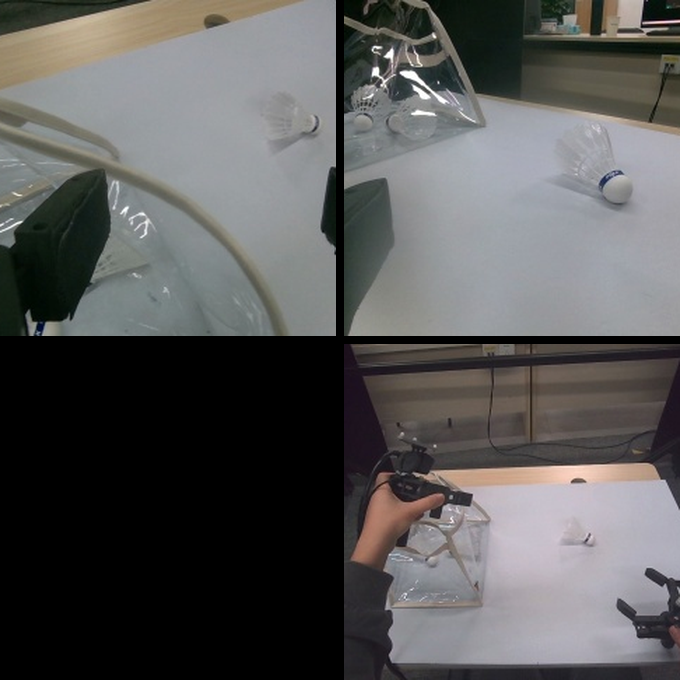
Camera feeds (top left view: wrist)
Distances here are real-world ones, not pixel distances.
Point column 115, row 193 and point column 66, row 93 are 0.143 m apart.
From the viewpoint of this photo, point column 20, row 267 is 0.067 m away.
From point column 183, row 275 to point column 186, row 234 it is 0.042 m.
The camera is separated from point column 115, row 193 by 0.336 m.
